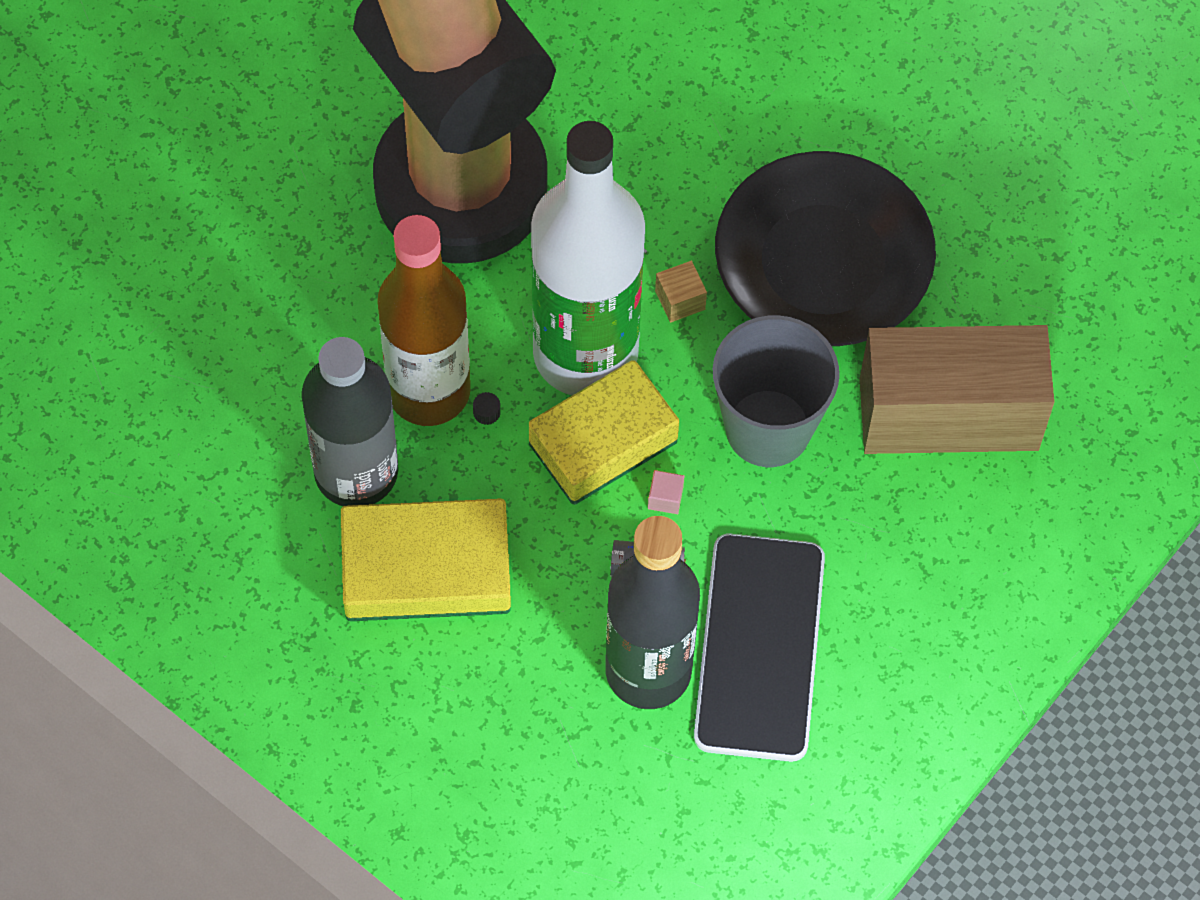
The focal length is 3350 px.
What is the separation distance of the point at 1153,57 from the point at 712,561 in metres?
0.534

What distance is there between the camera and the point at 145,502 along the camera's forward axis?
2355 millimetres

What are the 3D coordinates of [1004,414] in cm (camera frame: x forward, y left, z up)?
(232.3, -28.0, 2.5)

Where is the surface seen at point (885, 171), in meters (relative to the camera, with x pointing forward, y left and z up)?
(2.448, -0.209, 0.203)

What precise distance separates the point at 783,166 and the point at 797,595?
1.094ft

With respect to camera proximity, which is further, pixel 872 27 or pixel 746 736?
pixel 872 27

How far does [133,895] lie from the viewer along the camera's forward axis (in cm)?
209.6

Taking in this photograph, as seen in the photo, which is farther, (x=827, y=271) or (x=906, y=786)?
(x=827, y=271)

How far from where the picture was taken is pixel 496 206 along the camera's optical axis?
241.7 centimetres

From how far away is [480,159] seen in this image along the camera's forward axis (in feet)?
7.725

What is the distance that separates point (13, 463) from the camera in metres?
2.366

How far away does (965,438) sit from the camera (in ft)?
7.736

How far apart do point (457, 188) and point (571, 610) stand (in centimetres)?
31.4

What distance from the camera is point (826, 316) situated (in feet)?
7.929

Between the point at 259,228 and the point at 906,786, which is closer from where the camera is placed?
the point at 906,786

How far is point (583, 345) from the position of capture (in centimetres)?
231.7

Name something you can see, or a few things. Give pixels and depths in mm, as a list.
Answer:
- plate [826, 245]: 2442 mm

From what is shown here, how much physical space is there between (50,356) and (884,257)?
60.6 cm
